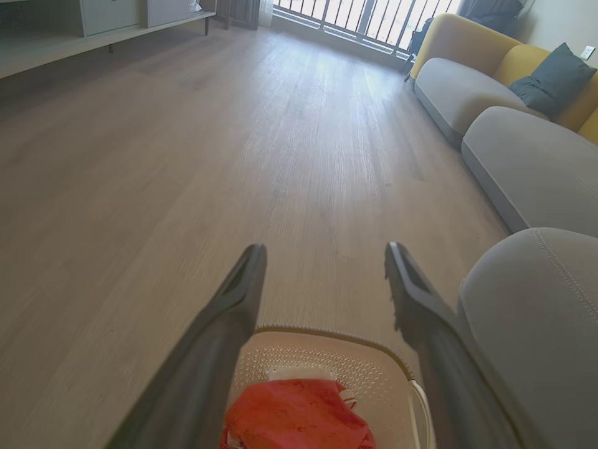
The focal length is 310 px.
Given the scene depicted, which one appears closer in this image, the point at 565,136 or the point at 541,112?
the point at 565,136

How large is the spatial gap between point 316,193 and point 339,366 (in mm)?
635

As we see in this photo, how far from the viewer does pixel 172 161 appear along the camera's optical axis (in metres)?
1.015

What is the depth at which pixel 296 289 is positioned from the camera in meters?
0.737

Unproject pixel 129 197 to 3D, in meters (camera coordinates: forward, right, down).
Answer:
(0.858, -0.445, -0.073)

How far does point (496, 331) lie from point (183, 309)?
2.007ft

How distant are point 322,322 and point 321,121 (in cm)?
113.6

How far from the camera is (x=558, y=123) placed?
58.82 inches

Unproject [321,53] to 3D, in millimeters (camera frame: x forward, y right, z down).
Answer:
(2760, 200, -1573)

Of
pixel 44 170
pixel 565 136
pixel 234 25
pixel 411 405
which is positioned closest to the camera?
pixel 411 405

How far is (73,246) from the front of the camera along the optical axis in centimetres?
71.1

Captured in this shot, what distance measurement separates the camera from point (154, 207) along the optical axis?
84.8 cm

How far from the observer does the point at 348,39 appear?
3.147 meters

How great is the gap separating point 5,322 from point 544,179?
1.478 metres

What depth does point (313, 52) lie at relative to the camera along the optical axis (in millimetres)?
2759

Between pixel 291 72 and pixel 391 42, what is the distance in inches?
72.39

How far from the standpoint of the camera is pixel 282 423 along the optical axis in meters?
0.440

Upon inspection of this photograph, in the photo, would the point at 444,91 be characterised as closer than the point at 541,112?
No

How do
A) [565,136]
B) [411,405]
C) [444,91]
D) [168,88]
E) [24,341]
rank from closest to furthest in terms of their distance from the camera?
1. [411,405]
2. [24,341]
3. [565,136]
4. [168,88]
5. [444,91]

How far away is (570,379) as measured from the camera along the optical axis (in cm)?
38.2

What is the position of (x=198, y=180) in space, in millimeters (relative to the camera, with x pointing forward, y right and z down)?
(970, -304, -135)

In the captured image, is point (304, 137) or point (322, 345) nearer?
point (322, 345)

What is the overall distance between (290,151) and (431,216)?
0.606m
